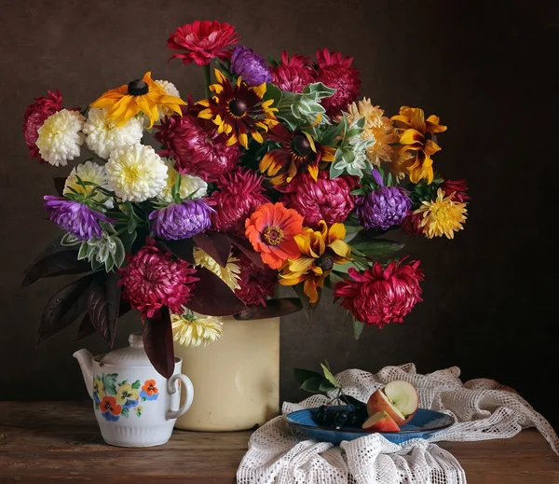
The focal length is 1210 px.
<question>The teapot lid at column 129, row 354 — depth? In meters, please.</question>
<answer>1.552m.</answer>
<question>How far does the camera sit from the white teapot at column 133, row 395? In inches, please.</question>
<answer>60.2in.</answer>
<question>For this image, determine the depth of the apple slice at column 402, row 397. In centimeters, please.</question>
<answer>158.3cm.</answer>
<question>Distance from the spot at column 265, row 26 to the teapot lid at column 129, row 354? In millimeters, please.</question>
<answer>697mm.</answer>
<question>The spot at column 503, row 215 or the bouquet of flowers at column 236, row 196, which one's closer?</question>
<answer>The bouquet of flowers at column 236, row 196.</answer>
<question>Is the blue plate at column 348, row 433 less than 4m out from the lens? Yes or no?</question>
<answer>Yes.</answer>
